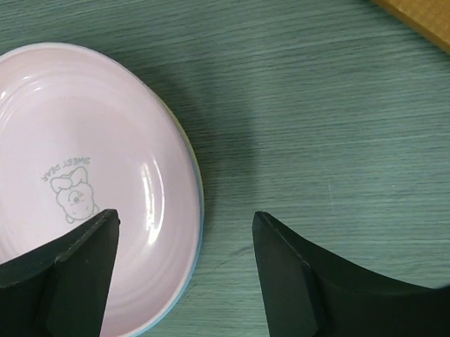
Is there a bowed bear in view? Yes or no? yes
gripper to the pink plate near (15, 124): go left or go right? If something is missing from the image, reply "not visible". left
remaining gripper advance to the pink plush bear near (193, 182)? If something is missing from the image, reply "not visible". not visible
